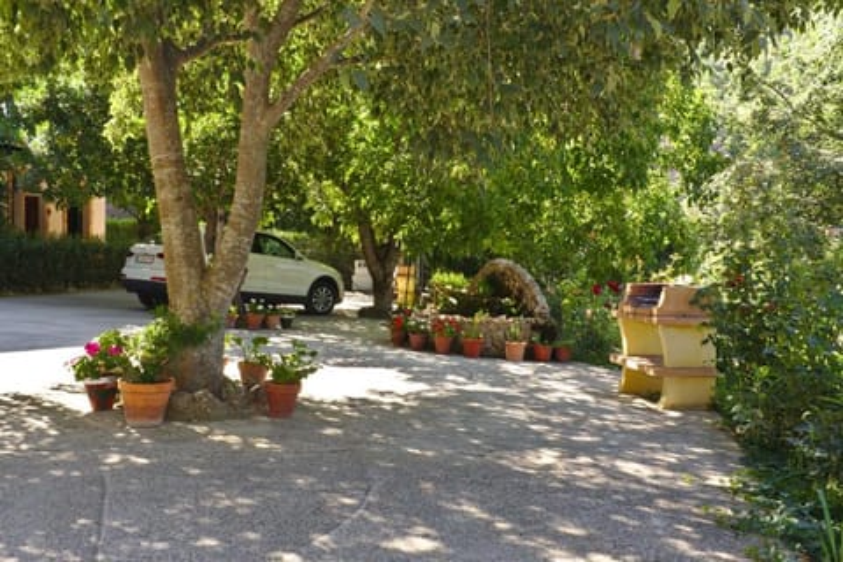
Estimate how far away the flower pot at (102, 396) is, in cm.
708.6
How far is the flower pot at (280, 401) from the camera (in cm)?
717.2
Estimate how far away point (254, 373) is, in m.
7.871
